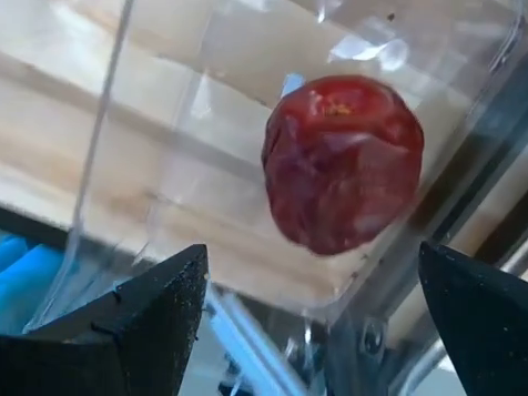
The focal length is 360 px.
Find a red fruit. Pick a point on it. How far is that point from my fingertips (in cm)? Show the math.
Where the fingertips would meet: at (314, 259), depth ≈ 10.9 cm
Red fruit: at (343, 146), depth ≈ 14.2 cm
Forward = object depth − fingertip depth = 14.2 − 10.9 = 3.3 cm
Right of the fingertips ≈ 1.5 cm
Down from the fingertips ≈ -3.9 cm
Total distance = √(forward² + right² + down²) = √(3.3² + 1.5² + (-3.9)²) = 5.3 cm
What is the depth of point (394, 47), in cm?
19.1
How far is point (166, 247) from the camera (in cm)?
24.6
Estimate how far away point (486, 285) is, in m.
0.075
